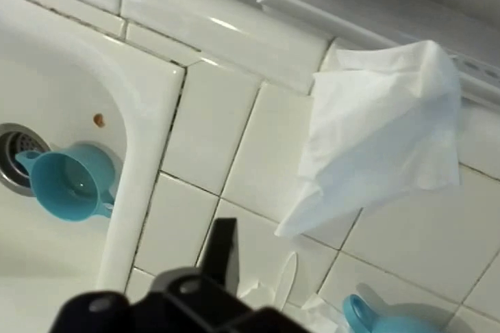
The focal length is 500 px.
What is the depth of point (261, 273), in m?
0.452
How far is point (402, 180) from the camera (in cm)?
38.2
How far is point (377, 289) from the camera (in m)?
0.431
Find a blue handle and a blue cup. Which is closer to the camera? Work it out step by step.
Blue handle: at (361, 318), depth ≈ 39.8 cm
Blue cup: at (72, 173), depth ≈ 67.1 cm
Depths: 39.8 < 67.1
Closer to the camera: blue handle
